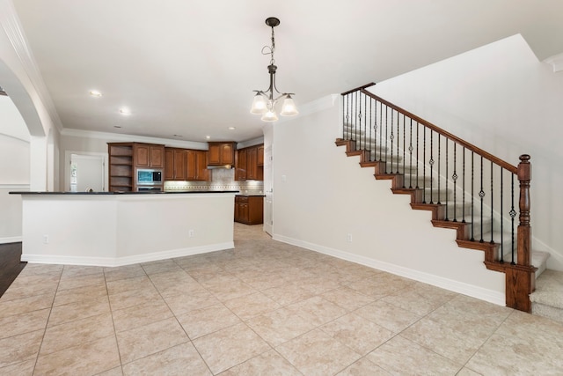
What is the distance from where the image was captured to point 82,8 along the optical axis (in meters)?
2.16

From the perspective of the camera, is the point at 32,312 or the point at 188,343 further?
the point at 32,312

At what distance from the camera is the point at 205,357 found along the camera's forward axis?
1.76 m

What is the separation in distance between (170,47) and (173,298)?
8.45ft

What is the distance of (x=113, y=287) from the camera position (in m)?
2.93

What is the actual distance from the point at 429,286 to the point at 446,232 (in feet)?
2.10

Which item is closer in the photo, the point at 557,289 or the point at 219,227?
the point at 557,289

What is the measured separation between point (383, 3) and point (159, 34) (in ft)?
6.61

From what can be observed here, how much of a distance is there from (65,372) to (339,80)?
12.8 ft

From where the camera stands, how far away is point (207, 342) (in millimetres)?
1938

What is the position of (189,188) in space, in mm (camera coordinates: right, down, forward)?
(-2949, 0, 8500)

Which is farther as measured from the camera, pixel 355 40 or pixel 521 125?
pixel 521 125

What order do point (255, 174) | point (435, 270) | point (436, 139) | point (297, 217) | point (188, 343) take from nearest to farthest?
point (188, 343) < point (435, 270) < point (436, 139) < point (297, 217) < point (255, 174)

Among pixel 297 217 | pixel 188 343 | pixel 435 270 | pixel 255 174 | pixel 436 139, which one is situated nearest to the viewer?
pixel 188 343

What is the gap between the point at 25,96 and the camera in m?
3.30

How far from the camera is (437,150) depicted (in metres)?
4.07

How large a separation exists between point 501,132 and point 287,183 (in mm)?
3340

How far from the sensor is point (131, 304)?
99.7 inches

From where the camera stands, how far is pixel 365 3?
2.09m

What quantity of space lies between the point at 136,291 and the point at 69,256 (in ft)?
5.78

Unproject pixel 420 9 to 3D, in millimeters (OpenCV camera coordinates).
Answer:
(1134, -1452, 2154)

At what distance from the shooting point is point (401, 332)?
2.08m

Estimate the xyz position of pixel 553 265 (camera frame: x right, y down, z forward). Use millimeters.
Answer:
(3103, 882, 3020)
